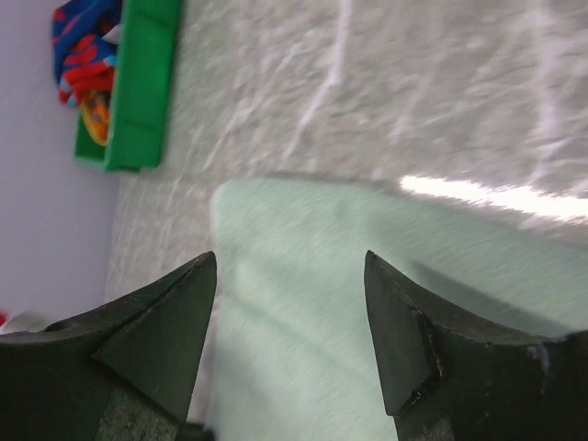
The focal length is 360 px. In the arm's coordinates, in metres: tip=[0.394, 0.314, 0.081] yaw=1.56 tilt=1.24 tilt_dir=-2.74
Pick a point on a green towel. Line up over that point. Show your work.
Green towel: pixel (297, 374)
Going straight down, the gripper lands at: (382, 267)
Offset right in the image ≈ -0.068 m
Offset up in the image ≈ -0.066 m
Image right, in the arm's axes = (cos(yaw), sin(yaw)) = (cos(1.56), sin(1.56)) = (0.011, 1.000)
Image up, in the arm's axes = (-sin(yaw), cos(yaw)) = (-1.000, 0.011)
Move = offset right × image right + offset up × image up = -0.068 × (0.011, 1.000) + (-0.066) × (-1.000, 0.011) = (0.065, -0.069) m
New position = tip + move = (0.394, 0.314) + (0.065, -0.069) = (0.459, 0.245) m
Distance to move = √(0.065² + (-0.069)²) = 0.095 m
Already lined up (within 0.02 m)? 0.095 ≥ 0.02, so no
